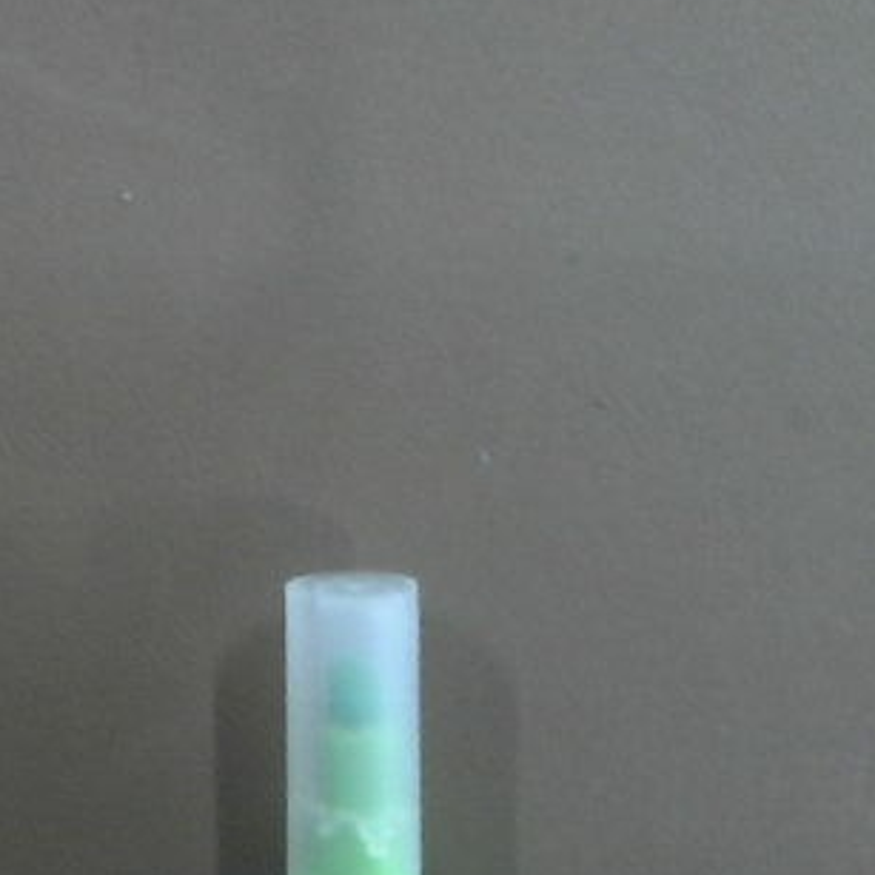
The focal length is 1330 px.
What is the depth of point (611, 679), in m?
0.167
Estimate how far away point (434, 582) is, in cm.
16.7
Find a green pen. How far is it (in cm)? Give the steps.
Pixel: (351, 622)
Edges: (289, 765), (417, 765)
Span in pixels = 417 - 289 = 128 px
Real span ≈ 1.5 cm
Distance from the camera = focal length · real span / span in pixels = 1330 · 1.5 / 128 = 15.6 cm
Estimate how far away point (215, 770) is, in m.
0.165
